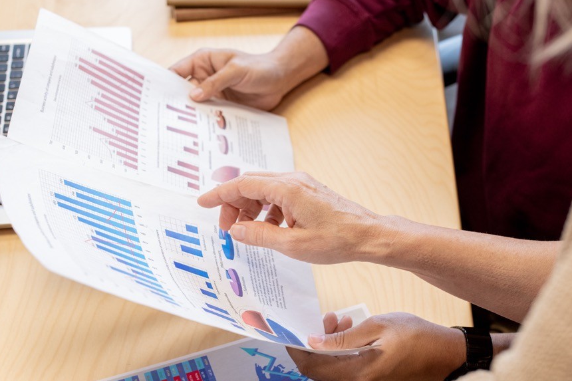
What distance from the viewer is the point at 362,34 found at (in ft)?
3.54

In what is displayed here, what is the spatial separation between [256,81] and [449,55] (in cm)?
43

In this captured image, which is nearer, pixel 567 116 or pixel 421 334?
pixel 421 334

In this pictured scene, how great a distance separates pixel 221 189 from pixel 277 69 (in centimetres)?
30

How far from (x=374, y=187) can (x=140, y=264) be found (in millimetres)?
351

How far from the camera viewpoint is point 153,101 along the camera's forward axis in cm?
91

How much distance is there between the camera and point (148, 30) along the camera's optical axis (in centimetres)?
112

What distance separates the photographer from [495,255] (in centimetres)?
72

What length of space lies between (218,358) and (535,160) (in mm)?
506

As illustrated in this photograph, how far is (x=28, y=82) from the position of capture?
2.63 ft

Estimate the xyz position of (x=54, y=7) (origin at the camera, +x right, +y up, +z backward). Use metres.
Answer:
(-0.38, 0.30, -1.14)

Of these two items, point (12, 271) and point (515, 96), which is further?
point (515, 96)

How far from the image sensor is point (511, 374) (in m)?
0.42

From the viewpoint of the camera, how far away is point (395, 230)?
0.72 meters

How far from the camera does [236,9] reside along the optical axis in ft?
3.77

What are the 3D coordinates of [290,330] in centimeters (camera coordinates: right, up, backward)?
(0, -14, -70)

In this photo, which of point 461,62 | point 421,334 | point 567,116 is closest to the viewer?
point 421,334

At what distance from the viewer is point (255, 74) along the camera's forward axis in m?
0.97

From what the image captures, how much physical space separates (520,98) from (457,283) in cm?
34

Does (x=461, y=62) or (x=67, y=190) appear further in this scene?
(x=461, y=62)

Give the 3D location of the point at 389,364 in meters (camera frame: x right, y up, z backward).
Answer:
(0.10, -0.16, -0.67)

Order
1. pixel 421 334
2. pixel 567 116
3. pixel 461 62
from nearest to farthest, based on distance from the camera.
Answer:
pixel 421 334, pixel 567 116, pixel 461 62

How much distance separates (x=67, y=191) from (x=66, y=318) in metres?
0.14
